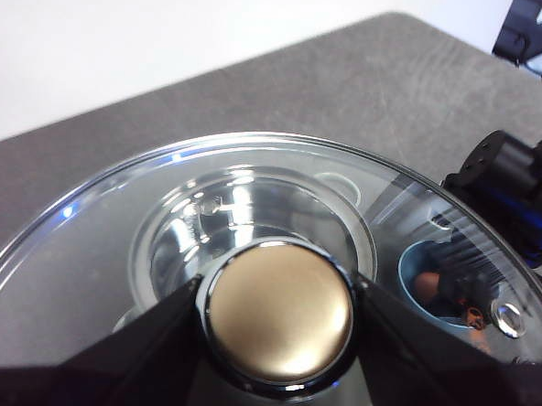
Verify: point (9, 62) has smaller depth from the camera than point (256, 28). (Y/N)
Y
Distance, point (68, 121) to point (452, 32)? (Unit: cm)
117.7cm
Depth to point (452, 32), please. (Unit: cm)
133.0cm
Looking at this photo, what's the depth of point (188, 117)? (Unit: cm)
76.3cm
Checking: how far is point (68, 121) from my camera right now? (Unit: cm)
75.8cm
